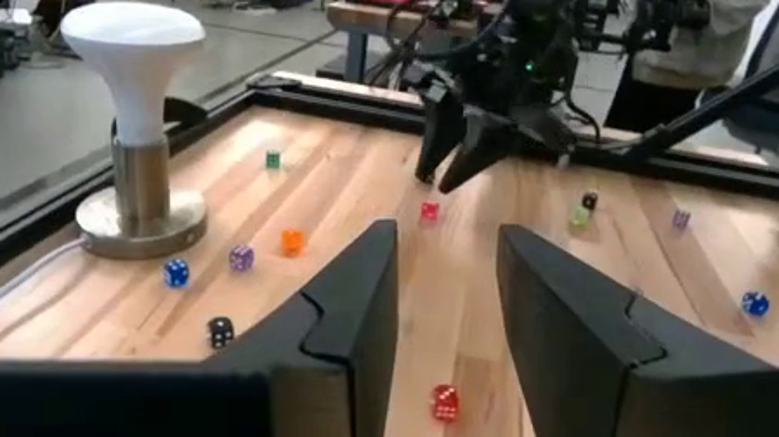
To push the blue die @ [176, 269] out of the shot without it ever being centred, should the camera turn right or left?
Right
To get the orange die @ [292, 234] sliding toward the red die @ [446, 397], which side of it do I hit, left or right, camera view?
Left
Would pushing the blue die @ [176, 269] to the left, as seen from the camera, move it toward the red die @ [446, 397]?
No
If the screen darkens row by row starting at the top, which of the blue die @ [176, 269] or the red die @ [446, 397] goes dark first?
The blue die
Scanning this photo from bottom to top, which of the red die @ [446, 397] or the blue die @ [176, 269] do you reach last?
The blue die
